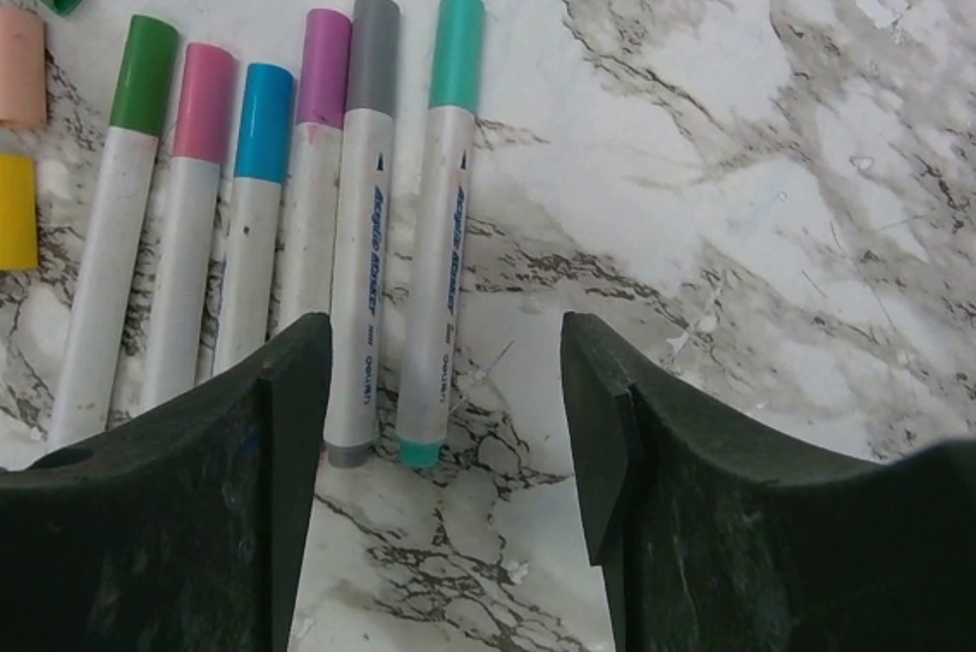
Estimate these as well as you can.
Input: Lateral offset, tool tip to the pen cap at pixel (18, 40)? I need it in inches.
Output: left by 4.4
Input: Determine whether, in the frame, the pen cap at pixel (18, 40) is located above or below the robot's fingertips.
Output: Above.
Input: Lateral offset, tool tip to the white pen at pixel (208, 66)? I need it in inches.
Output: left by 2.4
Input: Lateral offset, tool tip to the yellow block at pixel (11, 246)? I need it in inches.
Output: left by 4.5
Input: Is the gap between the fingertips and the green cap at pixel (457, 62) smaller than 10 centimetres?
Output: Yes.
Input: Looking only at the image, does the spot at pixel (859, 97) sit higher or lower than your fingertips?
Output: Higher.
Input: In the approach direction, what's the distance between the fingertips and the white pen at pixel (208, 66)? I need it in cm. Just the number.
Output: 6.6
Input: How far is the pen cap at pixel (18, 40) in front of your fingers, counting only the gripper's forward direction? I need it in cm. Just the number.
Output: 7.4
